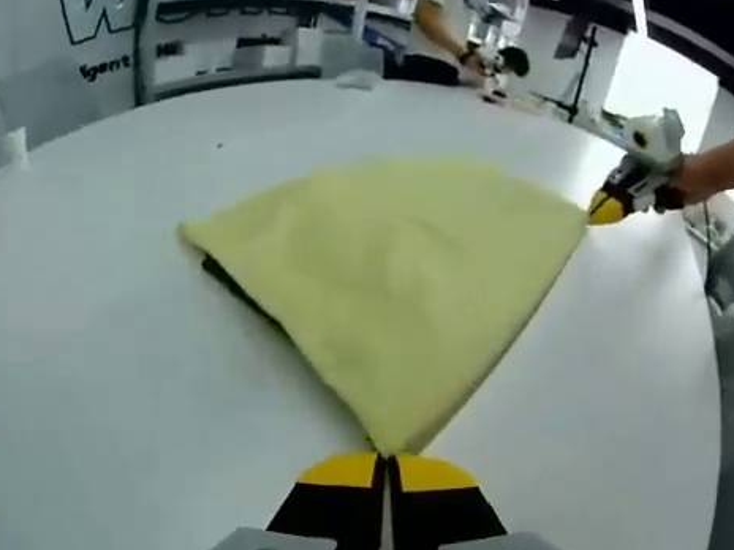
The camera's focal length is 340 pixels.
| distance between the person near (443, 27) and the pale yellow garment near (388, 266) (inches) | 60.3 |
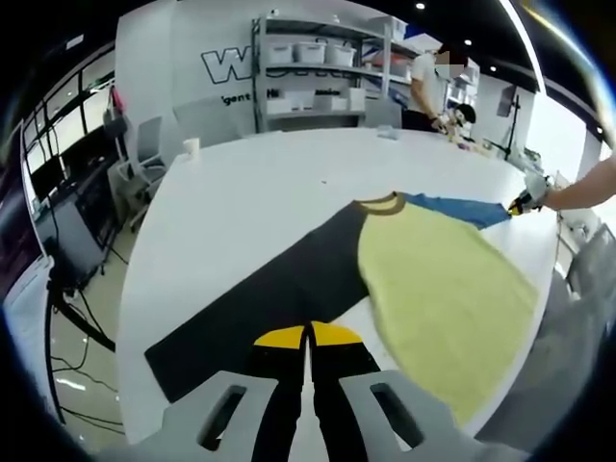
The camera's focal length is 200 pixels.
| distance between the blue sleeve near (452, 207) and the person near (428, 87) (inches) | 52.5 |
